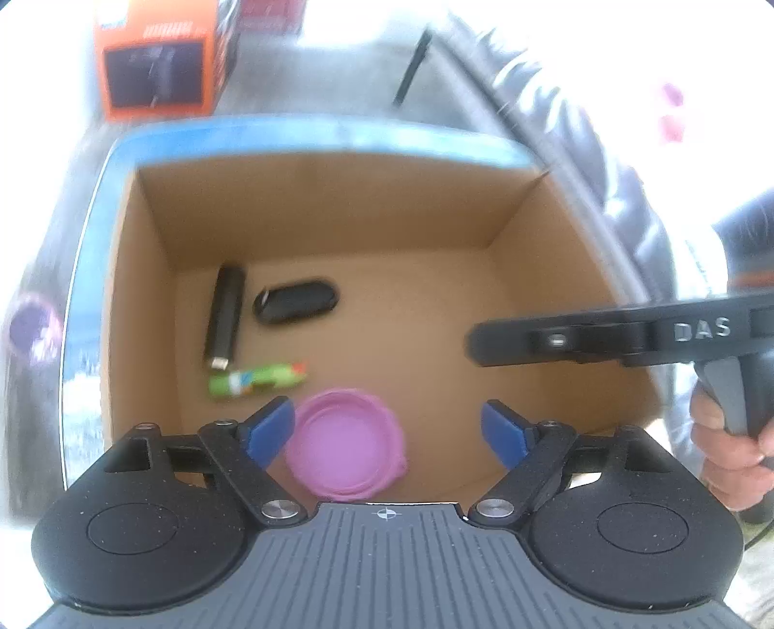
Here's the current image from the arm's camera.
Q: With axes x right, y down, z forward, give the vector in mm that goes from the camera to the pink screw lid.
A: -26, 77, 205
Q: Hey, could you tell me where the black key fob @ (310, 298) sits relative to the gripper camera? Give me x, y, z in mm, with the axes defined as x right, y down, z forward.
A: -57, -15, 258
